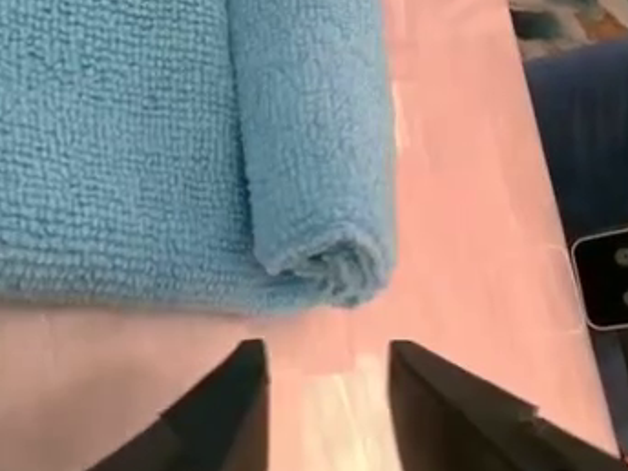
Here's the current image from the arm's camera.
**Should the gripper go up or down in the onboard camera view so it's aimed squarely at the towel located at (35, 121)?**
up

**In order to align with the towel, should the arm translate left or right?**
left

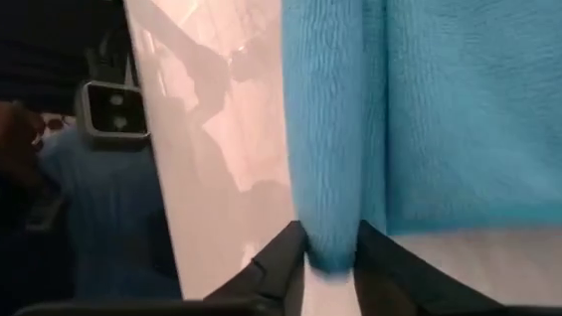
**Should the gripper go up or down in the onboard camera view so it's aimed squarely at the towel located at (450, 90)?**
up

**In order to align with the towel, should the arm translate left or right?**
right

